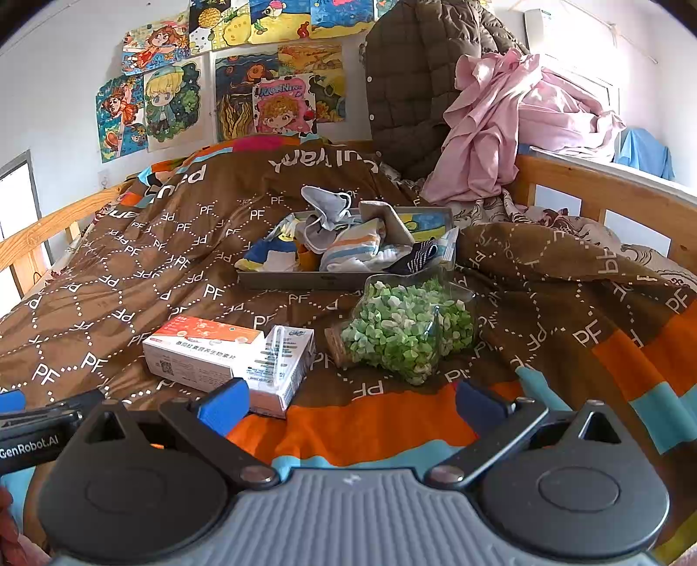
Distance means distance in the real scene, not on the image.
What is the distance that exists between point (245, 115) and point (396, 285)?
3.692 ft

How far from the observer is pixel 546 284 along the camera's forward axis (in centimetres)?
34.1

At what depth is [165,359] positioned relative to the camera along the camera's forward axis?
1.035 ft

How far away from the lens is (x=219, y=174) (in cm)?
77.8

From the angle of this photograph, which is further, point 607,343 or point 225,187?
point 225,187

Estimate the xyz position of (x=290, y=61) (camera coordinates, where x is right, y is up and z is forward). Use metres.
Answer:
(-0.253, 0.973, 1.024)

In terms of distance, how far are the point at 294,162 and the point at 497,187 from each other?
1.724ft

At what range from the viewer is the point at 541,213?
46.0cm

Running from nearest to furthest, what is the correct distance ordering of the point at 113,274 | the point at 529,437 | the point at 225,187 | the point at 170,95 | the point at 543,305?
1. the point at 529,437
2. the point at 543,305
3. the point at 113,274
4. the point at 225,187
5. the point at 170,95

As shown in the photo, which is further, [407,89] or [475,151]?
[407,89]

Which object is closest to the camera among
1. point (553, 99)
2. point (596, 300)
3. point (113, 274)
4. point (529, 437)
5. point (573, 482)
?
point (573, 482)

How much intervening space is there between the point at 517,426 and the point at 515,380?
250 mm

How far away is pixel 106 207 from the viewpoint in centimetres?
77.7

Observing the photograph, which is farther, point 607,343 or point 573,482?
point 607,343

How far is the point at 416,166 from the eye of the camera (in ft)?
2.944

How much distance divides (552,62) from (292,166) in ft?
2.582

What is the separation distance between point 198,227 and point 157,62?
0.970 meters

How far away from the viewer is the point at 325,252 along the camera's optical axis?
51.4 cm

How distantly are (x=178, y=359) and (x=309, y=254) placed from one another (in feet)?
0.974

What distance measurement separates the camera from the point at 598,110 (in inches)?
21.01

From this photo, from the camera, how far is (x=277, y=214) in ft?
2.384

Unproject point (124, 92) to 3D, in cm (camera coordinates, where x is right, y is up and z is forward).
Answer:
(-97.7, 89.9, 89.4)

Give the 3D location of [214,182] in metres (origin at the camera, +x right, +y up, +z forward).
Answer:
(-0.366, 0.316, 0.759)
